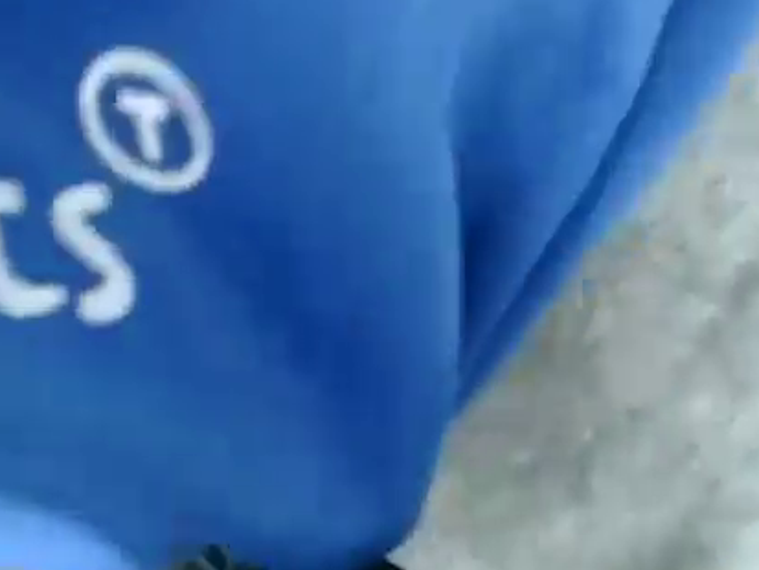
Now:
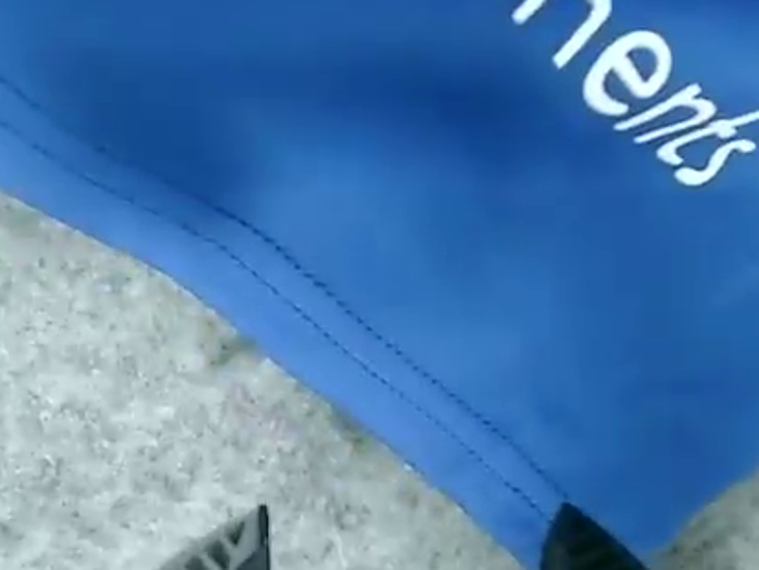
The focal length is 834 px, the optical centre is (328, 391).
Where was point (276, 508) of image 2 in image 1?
out of view
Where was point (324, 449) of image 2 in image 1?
out of view
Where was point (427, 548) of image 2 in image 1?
out of view
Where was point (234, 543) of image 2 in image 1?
on the gripper
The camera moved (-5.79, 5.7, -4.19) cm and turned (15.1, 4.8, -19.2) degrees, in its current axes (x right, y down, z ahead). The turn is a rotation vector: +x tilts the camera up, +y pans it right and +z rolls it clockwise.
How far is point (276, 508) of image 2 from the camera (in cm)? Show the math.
Match in image 1: out of view, so can't triangulate
Estimated depth ≈ 18.9 cm
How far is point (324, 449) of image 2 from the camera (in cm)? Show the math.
Match in image 1: out of view, so can't triangulate
Estimated depth ≈ 18.2 cm
